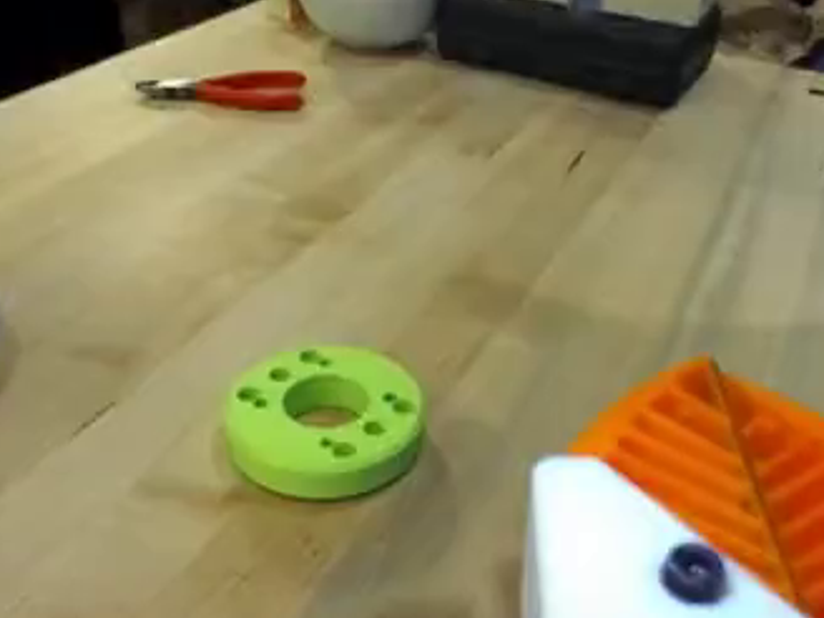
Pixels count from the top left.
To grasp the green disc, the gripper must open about 85 mm.
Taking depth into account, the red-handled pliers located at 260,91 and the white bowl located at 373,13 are 146 mm apart.
